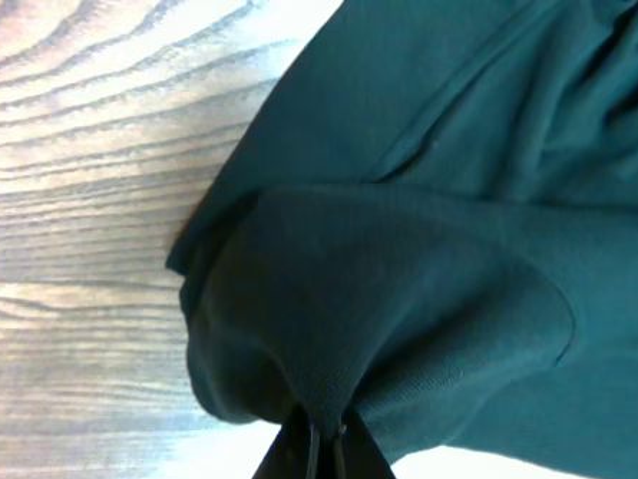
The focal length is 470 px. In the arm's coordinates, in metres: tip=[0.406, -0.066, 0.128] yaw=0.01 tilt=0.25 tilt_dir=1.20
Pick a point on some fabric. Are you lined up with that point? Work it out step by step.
Fabric: pixel (443, 273)
Where the gripper would land: (301, 270)
Offset right in the picture: about 0.063 m
Offset up in the picture: about 0.002 m
Picture right, in the arm's axes = (cos(yaw), sin(yaw)) = (cos(0.01), sin(0.01)) = (1.000, 0.010)
Picture up, in the arm's axes = (-sin(yaw), cos(yaw)) = (-0.010, 1.000)
Move = offset right * picture right + offset up * picture up = 0.063 * (1.000, 0.010) + 0.002 * (-0.010, 1.000) = (0.063, 0.003) m
Target = tip + move = (0.406, -0.066) + (0.063, 0.003) = (0.469, -0.063) m
Length of the move = sqrt(0.063^2 + 0.003^2) = 0.063 m
Lined up (within 0.02 m)? 0.063 >= 0.02, so no
